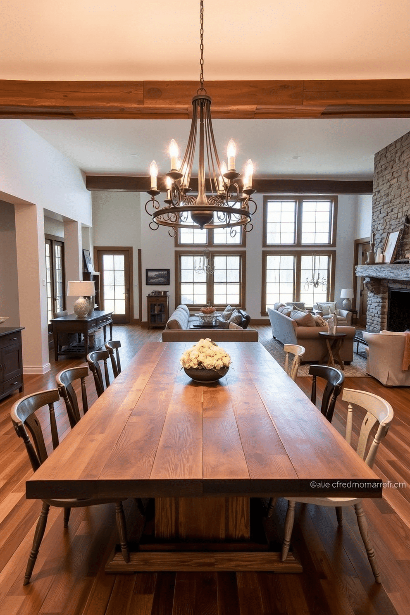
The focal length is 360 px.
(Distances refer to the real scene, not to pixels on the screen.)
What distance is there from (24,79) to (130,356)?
169 inches

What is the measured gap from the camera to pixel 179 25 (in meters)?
2.78

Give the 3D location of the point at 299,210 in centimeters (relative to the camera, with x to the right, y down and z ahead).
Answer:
(264, -272, 1022)

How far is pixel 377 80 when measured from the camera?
11.3ft

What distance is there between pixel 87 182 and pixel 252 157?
3613 mm

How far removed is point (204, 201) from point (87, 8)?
1.73m

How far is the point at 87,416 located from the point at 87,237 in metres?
8.08

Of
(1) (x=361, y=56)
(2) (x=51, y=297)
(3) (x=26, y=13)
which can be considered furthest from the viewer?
(2) (x=51, y=297)

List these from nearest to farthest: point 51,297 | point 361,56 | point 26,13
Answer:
point 26,13, point 361,56, point 51,297

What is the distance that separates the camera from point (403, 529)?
2090mm

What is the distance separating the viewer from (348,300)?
32.1 ft

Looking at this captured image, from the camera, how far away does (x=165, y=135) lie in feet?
17.9

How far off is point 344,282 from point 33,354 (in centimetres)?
824

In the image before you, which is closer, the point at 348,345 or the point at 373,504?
the point at 373,504

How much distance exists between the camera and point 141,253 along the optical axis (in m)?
10.1

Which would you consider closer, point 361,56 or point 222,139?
point 361,56

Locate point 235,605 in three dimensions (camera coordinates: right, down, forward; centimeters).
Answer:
(13, 129, 158)

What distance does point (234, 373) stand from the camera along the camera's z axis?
260 centimetres

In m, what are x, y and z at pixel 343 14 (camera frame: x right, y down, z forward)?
(1.00, -2.12, 2.63)

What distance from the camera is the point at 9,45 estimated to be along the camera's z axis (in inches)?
118

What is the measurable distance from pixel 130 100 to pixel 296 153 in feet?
12.3

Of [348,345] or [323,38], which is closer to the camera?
[323,38]

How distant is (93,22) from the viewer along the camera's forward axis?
273cm
